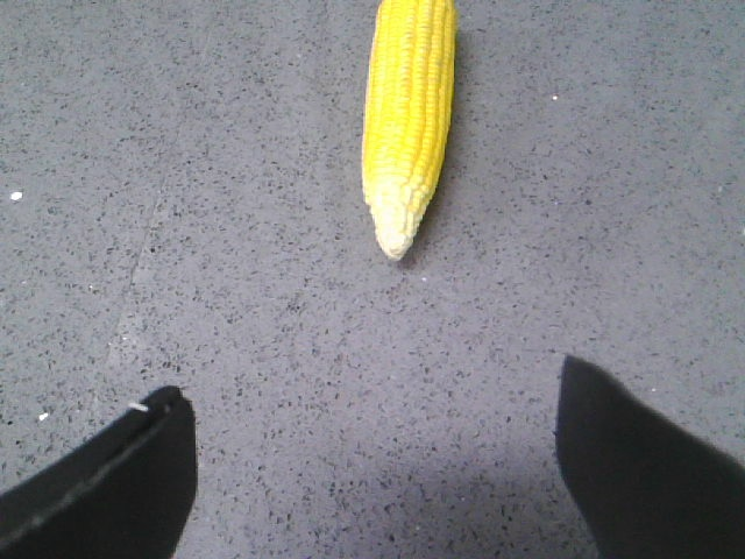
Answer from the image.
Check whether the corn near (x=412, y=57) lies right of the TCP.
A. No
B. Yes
B
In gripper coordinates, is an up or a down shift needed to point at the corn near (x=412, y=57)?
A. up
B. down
A
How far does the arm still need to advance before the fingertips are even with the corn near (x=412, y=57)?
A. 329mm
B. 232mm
B
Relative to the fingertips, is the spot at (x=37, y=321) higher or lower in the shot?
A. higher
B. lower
A
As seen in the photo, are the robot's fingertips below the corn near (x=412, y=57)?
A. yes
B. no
A
